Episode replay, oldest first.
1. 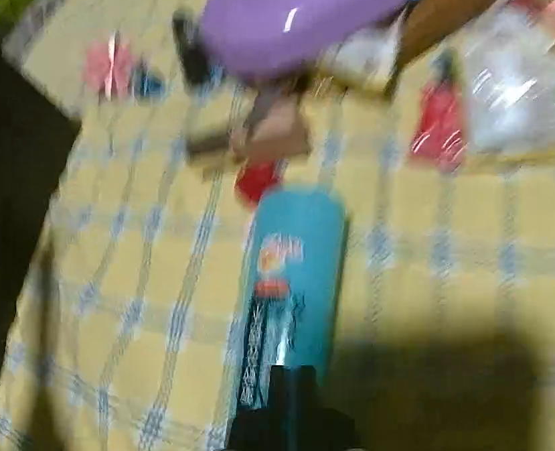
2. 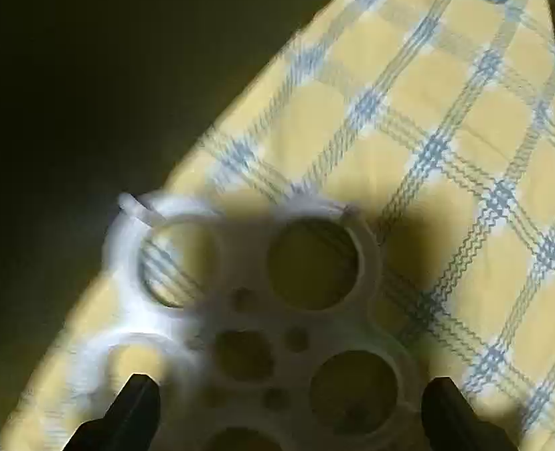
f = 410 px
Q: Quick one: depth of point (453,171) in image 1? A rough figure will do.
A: 17 cm.
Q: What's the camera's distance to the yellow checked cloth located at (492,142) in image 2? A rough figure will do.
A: 13 cm.
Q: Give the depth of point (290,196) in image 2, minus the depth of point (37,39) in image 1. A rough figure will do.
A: -25 cm.
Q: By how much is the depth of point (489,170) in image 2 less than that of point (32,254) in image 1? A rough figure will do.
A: 8 cm.
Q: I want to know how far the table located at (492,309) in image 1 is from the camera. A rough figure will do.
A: 14 cm.
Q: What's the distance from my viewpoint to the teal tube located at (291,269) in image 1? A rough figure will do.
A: 14 cm.
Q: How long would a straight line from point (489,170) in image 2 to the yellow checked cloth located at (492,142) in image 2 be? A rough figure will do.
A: 1 cm.
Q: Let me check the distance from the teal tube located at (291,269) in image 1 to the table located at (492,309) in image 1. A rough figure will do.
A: 8 cm.
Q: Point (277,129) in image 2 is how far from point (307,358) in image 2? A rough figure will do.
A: 8 cm.
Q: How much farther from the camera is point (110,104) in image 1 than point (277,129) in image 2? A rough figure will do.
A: 12 cm.
